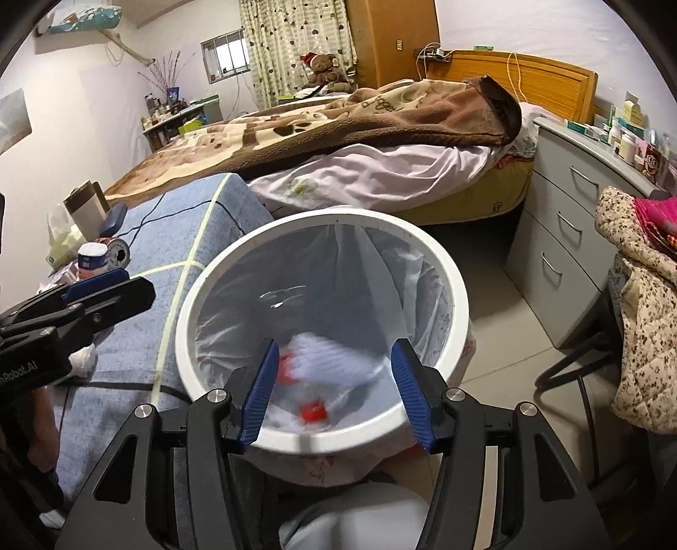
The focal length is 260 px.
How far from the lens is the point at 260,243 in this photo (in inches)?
10.83

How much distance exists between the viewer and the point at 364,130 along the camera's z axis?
580 mm

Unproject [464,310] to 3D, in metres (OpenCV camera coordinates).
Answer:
(0.093, 0.021, 0.165)

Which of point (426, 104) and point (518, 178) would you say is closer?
point (518, 178)

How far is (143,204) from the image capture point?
466mm

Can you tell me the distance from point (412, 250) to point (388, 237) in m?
0.031

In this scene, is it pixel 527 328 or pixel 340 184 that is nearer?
pixel 340 184

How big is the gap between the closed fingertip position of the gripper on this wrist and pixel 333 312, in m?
0.188

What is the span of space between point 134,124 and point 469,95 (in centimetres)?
263.1

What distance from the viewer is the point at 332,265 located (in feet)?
0.997

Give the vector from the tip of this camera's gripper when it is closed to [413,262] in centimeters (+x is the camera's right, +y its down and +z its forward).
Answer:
(7.7, -5.4, 11.3)

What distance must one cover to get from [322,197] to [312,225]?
0.996 feet

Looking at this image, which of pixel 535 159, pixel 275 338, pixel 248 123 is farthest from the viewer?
pixel 248 123

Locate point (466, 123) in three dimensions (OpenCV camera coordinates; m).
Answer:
(0.378, -0.440, 0.562)

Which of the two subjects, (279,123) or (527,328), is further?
(279,123)

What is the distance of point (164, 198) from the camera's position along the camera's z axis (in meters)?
0.446

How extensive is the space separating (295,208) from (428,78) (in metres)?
1.664

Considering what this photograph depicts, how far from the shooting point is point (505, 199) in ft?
2.058

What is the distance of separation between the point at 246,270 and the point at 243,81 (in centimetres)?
274.5

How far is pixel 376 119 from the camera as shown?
0.592 meters

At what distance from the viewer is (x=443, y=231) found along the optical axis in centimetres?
101.0

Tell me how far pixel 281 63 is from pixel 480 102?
225.5 cm

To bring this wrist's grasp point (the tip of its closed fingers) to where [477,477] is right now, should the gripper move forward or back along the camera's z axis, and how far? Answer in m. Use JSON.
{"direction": "back", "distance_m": 0.087}

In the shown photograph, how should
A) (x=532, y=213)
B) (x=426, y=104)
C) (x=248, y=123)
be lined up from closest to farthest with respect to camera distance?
(x=532, y=213)
(x=426, y=104)
(x=248, y=123)

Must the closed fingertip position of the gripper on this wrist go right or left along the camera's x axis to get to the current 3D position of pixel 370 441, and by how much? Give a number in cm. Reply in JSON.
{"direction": "right", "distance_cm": 1.9}

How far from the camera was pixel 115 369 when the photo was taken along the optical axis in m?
0.174

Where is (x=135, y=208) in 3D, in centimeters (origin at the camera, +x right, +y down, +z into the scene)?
(-45.5, -16.6, 46.0)
